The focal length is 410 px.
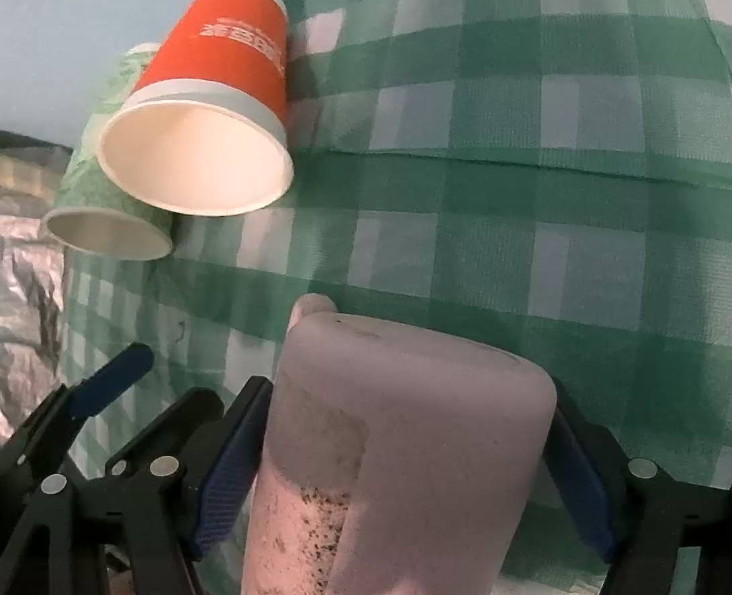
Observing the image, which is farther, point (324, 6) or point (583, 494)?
point (324, 6)

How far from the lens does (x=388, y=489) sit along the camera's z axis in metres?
0.074

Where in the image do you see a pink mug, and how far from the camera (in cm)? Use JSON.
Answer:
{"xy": [393, 507], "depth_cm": 7.4}

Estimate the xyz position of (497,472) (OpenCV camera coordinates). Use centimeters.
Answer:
(2.6, 3.6, 7.6)

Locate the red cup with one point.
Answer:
(211, 111)

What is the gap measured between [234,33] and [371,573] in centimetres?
19.4

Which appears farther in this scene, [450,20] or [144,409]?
[144,409]

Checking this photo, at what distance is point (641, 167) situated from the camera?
0.103m

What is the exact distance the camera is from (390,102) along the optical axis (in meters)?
0.159

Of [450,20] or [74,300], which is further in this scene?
[74,300]

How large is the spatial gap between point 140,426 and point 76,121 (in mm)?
411

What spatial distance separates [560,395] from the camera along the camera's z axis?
3.95 inches

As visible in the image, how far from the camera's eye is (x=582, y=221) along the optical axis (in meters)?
0.114

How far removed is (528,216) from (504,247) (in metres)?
0.013

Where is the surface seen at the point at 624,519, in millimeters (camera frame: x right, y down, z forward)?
(48, 43, 59)

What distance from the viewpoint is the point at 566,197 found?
0.384 ft

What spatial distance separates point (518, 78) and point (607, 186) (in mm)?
53

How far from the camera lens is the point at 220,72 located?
0.135 metres

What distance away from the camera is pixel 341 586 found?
0.073 m
